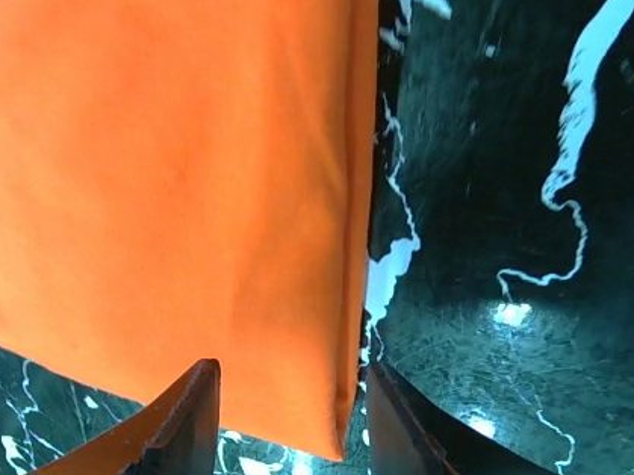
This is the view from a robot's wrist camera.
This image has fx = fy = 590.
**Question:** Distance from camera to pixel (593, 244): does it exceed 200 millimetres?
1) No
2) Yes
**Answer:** 1

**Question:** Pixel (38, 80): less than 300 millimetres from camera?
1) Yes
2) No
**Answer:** 1

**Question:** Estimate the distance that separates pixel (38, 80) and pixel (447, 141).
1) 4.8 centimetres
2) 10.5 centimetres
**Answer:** 2

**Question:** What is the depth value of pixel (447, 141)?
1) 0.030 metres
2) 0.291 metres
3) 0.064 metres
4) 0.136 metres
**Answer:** 4

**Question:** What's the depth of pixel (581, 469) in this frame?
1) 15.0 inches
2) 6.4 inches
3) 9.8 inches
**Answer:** 2

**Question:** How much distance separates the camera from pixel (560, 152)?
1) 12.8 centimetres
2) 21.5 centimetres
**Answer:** 1

